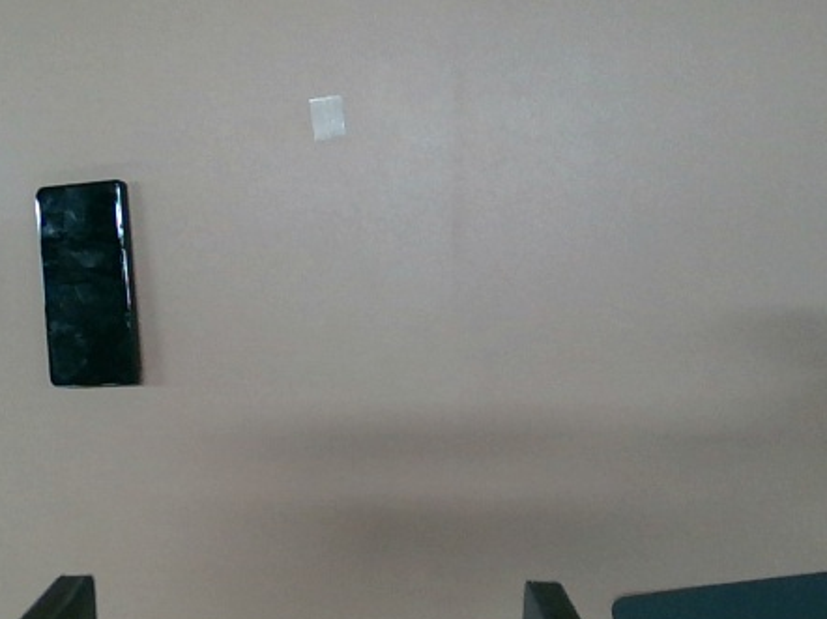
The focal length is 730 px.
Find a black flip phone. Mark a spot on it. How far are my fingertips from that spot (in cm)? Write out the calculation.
Where the fingertips would meet: pixel (312, 596), depth: about 16.4 cm
Black flip phone: pixel (83, 219), depth: about 55.8 cm
Ahead = object depth - fingertip depth = 55.8 - 16.4 = 39.4 cm
Right of the fingertips: about -20.1 cm
Down from the fingertips: about -14.1 cm
Distance = sqrt(ahead^2 + right^2 + down^2) = sqrt(39.4^2 + (-20.1)^2 + (-14.1)^2) = 46.4 cm
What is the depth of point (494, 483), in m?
0.538
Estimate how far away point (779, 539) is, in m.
0.513
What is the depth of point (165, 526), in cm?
57.6
